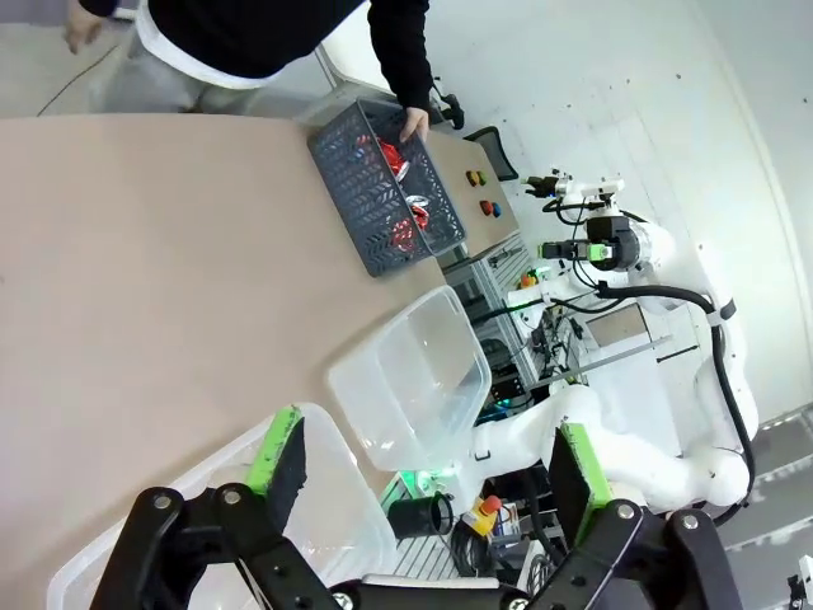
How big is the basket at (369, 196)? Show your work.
Actual size ≈ 28.6 cm
Edge pixels: (347, 108), (420, 259)
Size in pixels = √((420 - 347)² + (259 - 108)²) = 168 px
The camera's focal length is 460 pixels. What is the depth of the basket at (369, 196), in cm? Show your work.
Depth = focal length · actual size / size in pixels = 460 · 28.6 / 168 = 78.3 cm
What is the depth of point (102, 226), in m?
0.404
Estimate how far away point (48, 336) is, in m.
0.322
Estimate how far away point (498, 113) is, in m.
3.488
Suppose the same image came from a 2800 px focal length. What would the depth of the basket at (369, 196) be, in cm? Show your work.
Depth = focal length · actual size / size in pixels = 2800 · 28.6 / 168 = 476.7 cm
